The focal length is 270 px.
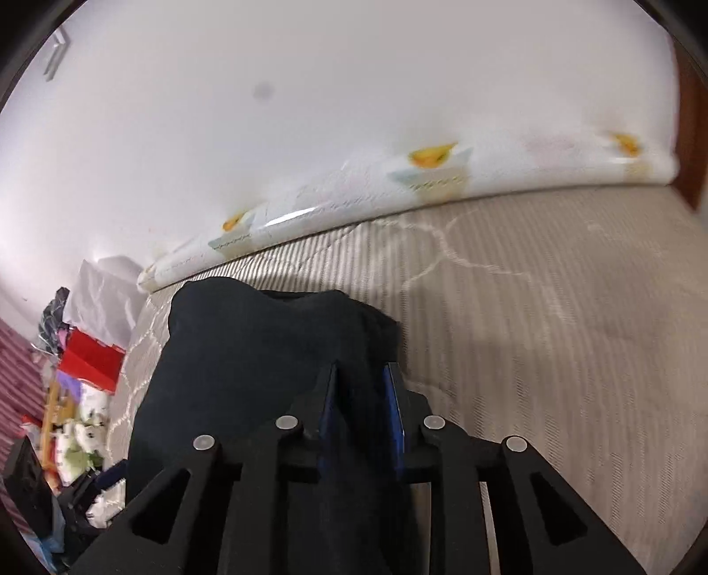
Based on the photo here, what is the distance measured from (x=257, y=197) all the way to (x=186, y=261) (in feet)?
0.51

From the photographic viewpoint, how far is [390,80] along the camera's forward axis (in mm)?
194

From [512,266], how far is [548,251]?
0.04 meters

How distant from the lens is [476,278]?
0.662 feet

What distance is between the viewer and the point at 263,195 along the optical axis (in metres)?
0.31

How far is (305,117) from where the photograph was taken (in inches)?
9.03

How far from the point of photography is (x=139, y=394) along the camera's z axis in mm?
287

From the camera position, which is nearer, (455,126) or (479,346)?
(479,346)

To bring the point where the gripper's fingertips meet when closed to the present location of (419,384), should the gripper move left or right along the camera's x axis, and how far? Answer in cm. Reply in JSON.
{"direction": "right", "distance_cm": 4.0}

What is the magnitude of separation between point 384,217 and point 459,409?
0.663 feet

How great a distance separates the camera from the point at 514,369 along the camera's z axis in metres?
0.15

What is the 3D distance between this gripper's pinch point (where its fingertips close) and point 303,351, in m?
0.03

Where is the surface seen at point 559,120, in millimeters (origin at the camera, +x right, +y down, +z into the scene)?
(219, -195, 186)

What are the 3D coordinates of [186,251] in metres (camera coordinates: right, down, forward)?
(-0.262, -0.072, 0.350)

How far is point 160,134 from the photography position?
0.22 m

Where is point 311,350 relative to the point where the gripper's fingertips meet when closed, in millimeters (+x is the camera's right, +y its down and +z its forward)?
(-26, -10, 8)

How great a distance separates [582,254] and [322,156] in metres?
0.28

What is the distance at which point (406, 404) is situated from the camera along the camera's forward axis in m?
0.09

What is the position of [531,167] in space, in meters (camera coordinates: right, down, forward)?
(0.167, -0.127, 0.202)

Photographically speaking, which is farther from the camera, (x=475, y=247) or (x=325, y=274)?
(x=325, y=274)

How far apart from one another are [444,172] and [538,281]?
13.0cm

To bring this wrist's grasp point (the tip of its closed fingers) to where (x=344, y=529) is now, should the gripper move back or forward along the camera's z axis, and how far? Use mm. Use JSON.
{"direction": "back", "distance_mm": 47}

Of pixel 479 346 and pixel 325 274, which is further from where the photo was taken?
pixel 325 274

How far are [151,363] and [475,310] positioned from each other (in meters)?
0.42

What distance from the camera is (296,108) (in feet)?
0.72
